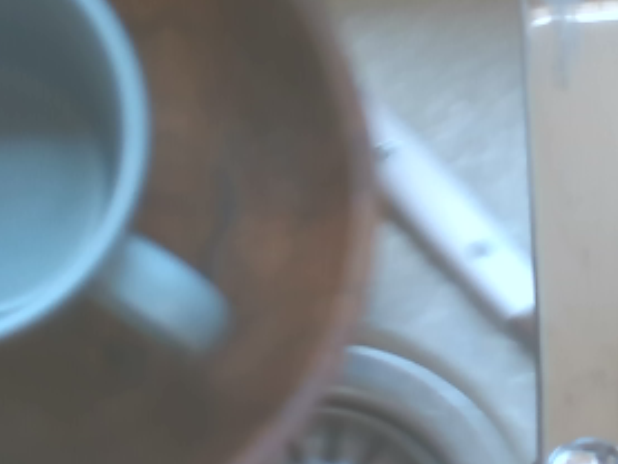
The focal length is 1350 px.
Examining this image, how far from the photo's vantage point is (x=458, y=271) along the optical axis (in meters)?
0.352

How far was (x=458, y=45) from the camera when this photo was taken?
1.191ft

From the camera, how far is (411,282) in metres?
0.351

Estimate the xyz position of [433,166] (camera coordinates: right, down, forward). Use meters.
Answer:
(0.033, -0.017, 0.357)

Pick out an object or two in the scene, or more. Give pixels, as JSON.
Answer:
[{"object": "knife", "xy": [583, 134]}]

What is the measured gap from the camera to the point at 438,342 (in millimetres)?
349

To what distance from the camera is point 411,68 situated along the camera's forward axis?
1.186 ft

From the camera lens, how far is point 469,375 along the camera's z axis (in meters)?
0.347

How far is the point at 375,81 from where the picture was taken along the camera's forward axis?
0.360m

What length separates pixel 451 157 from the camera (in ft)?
1.174
